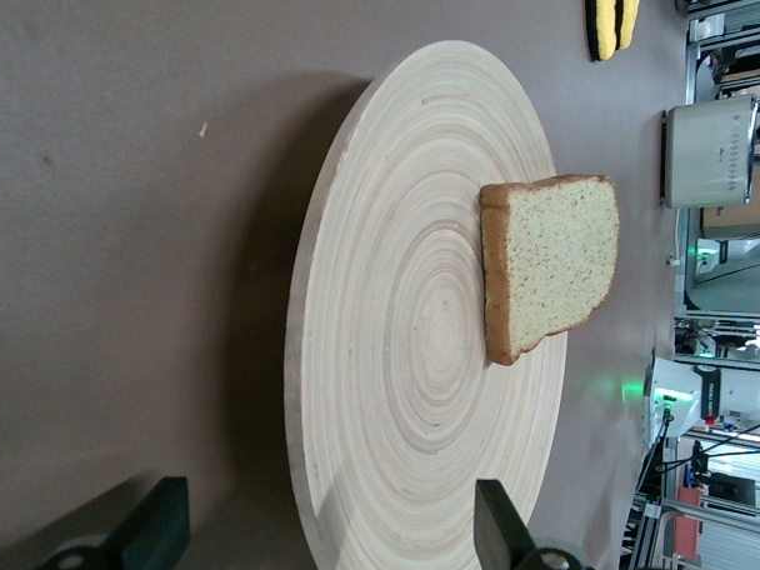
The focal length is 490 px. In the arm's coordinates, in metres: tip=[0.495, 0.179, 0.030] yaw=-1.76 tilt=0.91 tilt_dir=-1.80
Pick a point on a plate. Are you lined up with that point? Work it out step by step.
Plate: at (398, 363)
Spot straight below the gripper: (327, 486)
Gap right in the picture ≈ 0.078 m
Gap up in the picture ≈ 0.024 m
Picture right, in the arm's axes = (cos(yaw), sin(yaw)) = (cos(-1.76), sin(-1.76)) = (-0.188, -0.982)
Picture up, in the arm's axes = (-sin(yaw), cos(yaw)) = (0.982, -0.188)
Move = gap right × picture right + gap up × picture up = 0.078 × (-0.188, -0.982) + 0.024 × (0.982, -0.188) = (0.009, -0.081) m
New position = tip + move = (0.495, 0.179) + (0.009, -0.081) = (0.504, 0.098) m
Distance to move = √(0.009² + (-0.081)²) = 0.081 m
Lined up (within 0.02 m)? 0.081 ≥ 0.02, so no
